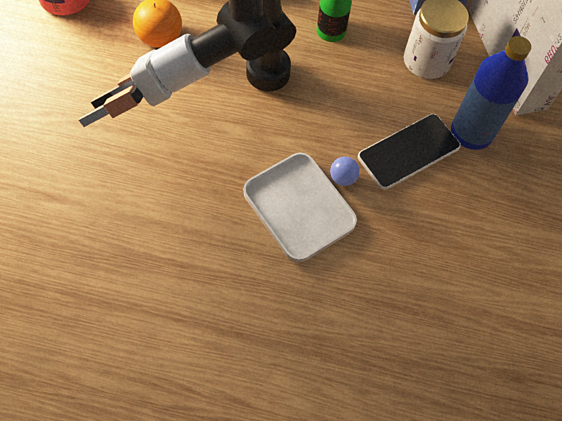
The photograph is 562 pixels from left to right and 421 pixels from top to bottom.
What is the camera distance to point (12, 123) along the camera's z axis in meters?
1.041

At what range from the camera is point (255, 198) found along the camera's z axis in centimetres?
100.0

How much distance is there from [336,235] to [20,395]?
1.537 ft

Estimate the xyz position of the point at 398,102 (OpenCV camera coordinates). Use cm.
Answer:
(18.7, -17.1, 108.8)

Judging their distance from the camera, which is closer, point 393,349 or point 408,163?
point 393,349

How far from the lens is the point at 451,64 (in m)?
1.096

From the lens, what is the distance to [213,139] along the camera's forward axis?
3.425ft

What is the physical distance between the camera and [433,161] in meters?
1.035

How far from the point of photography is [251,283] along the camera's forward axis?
3.108 feet

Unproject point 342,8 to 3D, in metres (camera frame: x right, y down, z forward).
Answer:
(0.096, -0.316, 1.069)

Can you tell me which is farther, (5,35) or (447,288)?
(5,35)

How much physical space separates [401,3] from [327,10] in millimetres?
176

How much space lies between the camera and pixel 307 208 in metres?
0.998

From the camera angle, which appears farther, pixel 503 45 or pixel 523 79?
pixel 503 45

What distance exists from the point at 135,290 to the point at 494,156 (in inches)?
22.54

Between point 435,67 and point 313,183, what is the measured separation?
27.5cm

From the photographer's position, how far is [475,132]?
3.332ft

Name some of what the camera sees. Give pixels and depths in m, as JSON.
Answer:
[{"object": "bottle", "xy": [492, 95], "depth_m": 0.935}, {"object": "ball", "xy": [345, 171], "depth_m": 0.984}, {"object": "jar", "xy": [435, 38], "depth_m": 1.023}, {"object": "tray", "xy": [299, 207], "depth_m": 0.998}]
